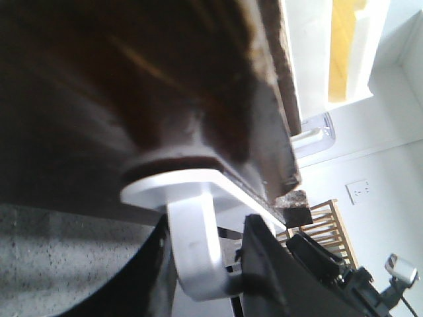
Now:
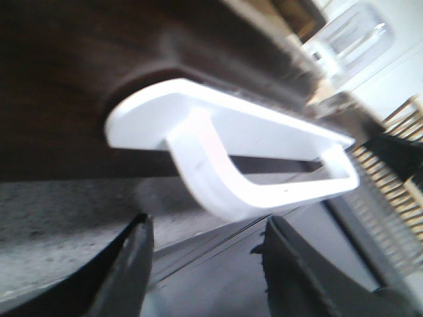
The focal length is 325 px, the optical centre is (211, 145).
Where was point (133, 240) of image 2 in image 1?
on the gripper
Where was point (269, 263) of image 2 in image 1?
on the gripper
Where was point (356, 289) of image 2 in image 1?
on the gripper
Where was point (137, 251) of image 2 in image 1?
on the gripper
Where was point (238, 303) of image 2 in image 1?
out of view
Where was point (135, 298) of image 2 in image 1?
on the gripper
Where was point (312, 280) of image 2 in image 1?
on the gripper
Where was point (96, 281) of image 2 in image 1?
on the gripper
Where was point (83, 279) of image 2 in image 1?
on the gripper
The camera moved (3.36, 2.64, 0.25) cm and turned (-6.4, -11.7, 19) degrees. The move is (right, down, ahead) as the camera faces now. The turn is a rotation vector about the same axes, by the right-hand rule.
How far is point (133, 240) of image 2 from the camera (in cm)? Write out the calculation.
Same point in image 1: it moves with the camera, so can't triangulate
Depth ≈ 9.0 cm
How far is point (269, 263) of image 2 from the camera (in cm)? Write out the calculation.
Same point in image 1: it moves with the camera, so can't triangulate
Depth ≈ 11.1 cm
